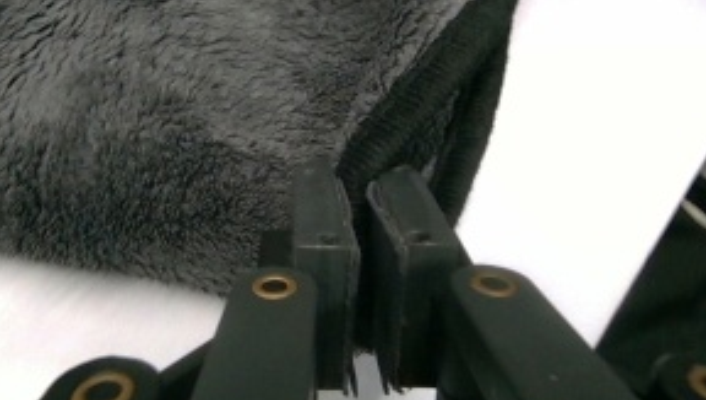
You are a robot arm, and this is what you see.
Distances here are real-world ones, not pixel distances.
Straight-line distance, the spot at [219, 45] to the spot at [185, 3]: 16 millimetres.
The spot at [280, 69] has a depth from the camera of 122 millimetres.
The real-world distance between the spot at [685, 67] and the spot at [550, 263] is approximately 93 millimetres.
